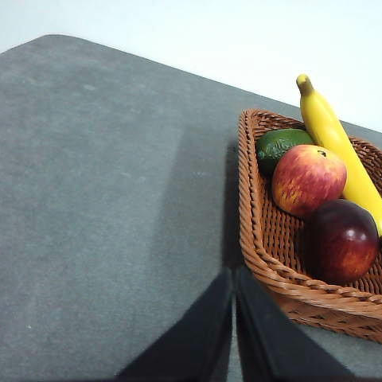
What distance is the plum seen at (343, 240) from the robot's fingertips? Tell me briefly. I estimate 16.9 cm.
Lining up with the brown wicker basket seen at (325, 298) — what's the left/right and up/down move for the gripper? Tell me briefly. I'd say 5.2 cm to the right and 6.3 cm down.
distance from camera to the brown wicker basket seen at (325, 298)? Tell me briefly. It's roughly 21.3 cm from the lens.
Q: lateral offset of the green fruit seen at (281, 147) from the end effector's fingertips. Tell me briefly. 5.0 cm to the right.
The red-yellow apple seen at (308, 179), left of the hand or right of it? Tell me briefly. Looks like right.
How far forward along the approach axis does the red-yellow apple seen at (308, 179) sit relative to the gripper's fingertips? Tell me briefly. It's 21.1 cm.
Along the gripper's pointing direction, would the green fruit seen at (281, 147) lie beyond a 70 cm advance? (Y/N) N
